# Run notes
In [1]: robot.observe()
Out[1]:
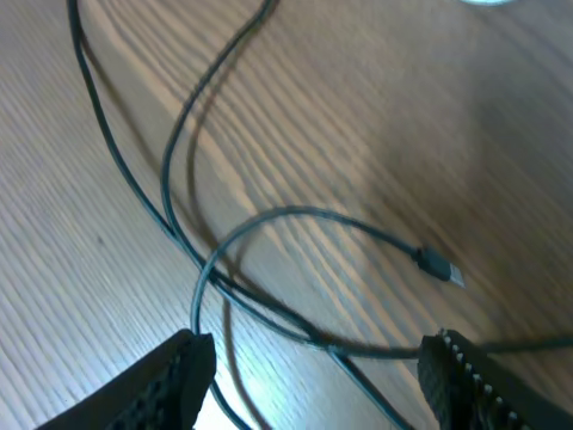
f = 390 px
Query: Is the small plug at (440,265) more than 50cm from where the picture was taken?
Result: no
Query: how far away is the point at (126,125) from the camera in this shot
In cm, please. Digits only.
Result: 25.5
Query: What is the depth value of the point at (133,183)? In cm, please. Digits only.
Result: 24.6
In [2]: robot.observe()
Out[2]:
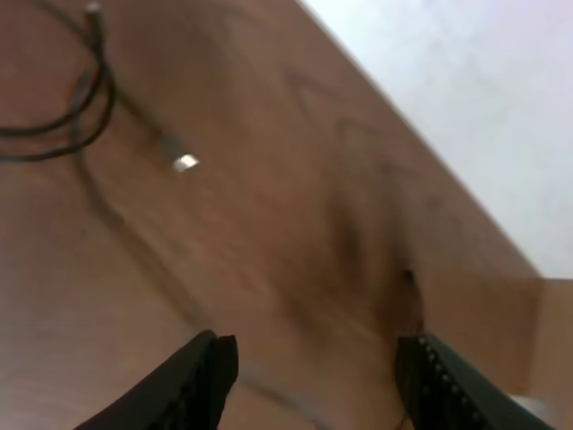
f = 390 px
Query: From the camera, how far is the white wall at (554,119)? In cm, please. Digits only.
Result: 50.5
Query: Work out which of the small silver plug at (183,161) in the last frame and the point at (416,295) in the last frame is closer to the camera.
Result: small silver plug at (183,161) in the last frame
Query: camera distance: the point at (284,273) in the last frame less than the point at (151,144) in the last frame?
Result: no
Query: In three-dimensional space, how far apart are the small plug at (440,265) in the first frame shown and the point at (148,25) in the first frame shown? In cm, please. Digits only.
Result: 24.4
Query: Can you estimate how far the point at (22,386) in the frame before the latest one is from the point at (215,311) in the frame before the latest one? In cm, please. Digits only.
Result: 11.9
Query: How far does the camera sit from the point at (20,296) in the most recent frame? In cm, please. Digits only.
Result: 30.9
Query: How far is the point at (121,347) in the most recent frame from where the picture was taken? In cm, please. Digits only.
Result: 35.0
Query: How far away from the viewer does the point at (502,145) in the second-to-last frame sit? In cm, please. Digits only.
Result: 22.7
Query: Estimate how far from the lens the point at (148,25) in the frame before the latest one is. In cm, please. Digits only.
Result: 26.6
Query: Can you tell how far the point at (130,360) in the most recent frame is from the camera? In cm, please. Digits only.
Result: 35.4
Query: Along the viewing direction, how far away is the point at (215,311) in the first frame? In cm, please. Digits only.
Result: 22.9
